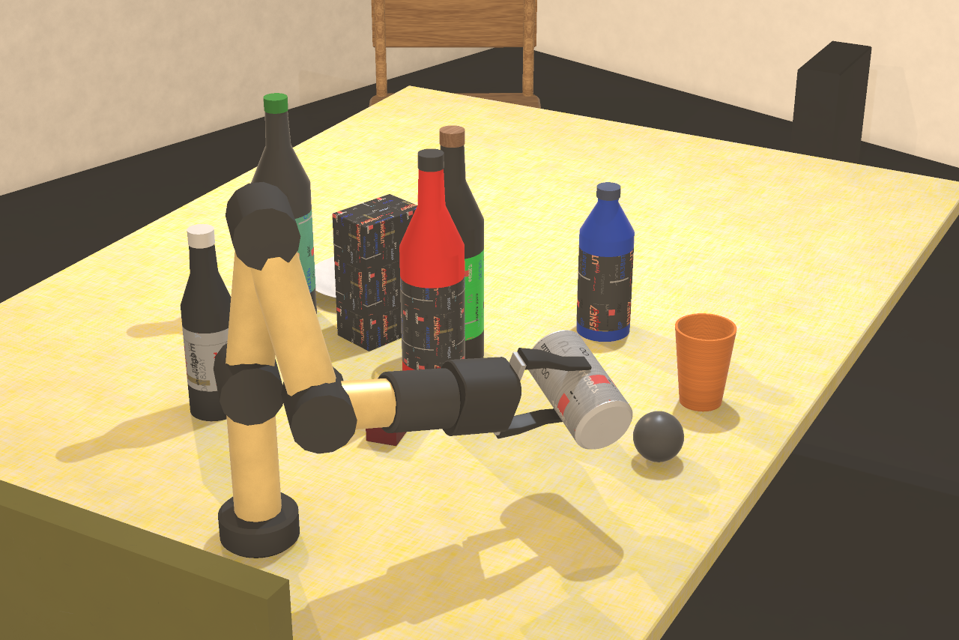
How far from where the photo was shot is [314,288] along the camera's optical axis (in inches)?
80.92

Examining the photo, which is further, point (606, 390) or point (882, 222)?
point (882, 222)

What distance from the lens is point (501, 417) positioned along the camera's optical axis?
1.558 metres

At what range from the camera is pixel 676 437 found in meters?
1.717

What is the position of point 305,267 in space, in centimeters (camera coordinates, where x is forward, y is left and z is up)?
(202.3, 22.5, 6.8)

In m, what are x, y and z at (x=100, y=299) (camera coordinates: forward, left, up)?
(2.119, 0.514, 0.028)

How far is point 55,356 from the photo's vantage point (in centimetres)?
197.1

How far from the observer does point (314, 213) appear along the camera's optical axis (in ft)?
7.838

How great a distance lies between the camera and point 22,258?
4261 mm

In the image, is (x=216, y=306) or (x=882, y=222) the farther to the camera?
(x=882, y=222)

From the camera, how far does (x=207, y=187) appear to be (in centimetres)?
472.6

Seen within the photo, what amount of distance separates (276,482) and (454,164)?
1.548 feet

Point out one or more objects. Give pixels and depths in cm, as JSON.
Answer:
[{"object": "box", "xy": [369, 270], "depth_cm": 193.6}, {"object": "ball", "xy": [658, 436], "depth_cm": 171.2}]

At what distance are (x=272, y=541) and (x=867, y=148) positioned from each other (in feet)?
12.581

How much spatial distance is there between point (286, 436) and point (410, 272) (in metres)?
0.236

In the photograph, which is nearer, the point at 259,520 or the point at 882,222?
the point at 259,520

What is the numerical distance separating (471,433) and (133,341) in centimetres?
63.3

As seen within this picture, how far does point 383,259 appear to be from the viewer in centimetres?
194.6
